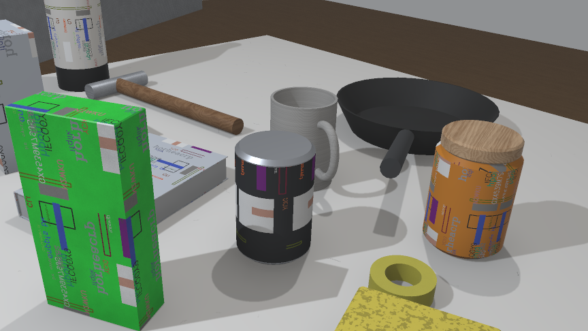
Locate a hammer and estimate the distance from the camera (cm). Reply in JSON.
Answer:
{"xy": [162, 101], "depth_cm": 84.8}

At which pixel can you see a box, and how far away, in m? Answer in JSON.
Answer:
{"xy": [90, 204], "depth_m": 0.382}

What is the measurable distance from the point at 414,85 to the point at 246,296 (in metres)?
0.566

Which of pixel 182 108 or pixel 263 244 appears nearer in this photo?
pixel 263 244

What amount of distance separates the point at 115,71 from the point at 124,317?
2.386 ft

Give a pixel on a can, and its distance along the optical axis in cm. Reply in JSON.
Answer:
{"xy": [274, 196], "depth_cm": 46.9}

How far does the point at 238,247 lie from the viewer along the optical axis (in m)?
0.519

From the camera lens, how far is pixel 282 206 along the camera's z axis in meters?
0.474

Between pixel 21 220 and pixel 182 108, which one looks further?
pixel 182 108

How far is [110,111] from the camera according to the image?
367 mm

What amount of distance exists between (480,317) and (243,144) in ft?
0.829

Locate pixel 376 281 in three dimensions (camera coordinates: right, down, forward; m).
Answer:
(0.070, 0.100, 0.459)

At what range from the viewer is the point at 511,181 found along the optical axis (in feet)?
1.596

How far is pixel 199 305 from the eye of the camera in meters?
0.453

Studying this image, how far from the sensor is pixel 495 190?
48.4 cm

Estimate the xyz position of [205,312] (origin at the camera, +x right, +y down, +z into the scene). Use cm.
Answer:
(-7.3, 12.3, 44.5)

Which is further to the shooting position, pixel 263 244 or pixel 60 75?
pixel 60 75

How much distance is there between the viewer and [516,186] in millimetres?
500

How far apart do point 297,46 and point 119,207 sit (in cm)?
95.7

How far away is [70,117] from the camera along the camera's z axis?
35.5 centimetres
